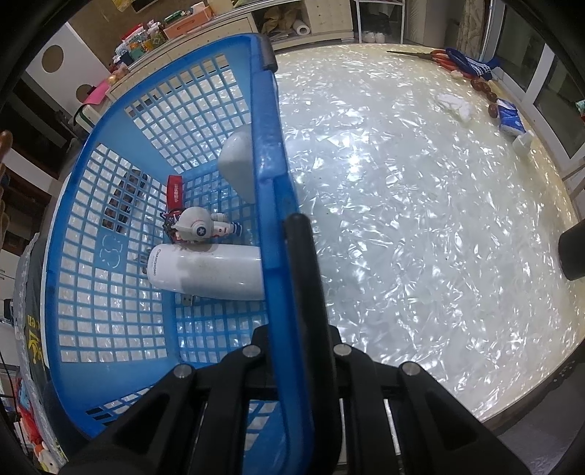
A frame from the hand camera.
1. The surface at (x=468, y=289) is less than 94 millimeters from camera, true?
no
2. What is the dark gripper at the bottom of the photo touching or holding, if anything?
The rim of the blue basket
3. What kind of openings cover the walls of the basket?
Rows of small slots
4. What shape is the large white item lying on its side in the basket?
It is roughly cylindrical, like a bottle.
